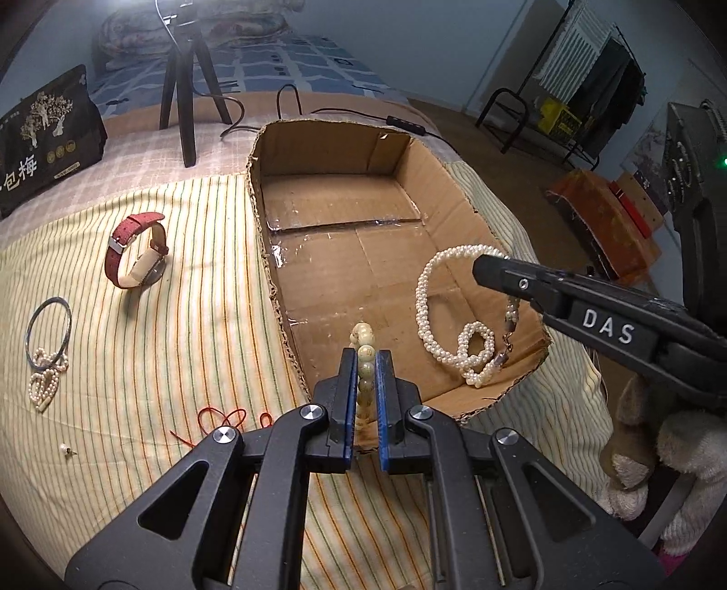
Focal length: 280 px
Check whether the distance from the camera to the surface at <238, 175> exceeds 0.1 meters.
Yes.

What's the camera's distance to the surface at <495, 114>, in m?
~1.742 meters.

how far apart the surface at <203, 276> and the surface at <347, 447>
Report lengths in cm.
~17.7 centimeters.

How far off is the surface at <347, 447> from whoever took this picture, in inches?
~2.8 inches.

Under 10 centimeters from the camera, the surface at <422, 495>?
No.

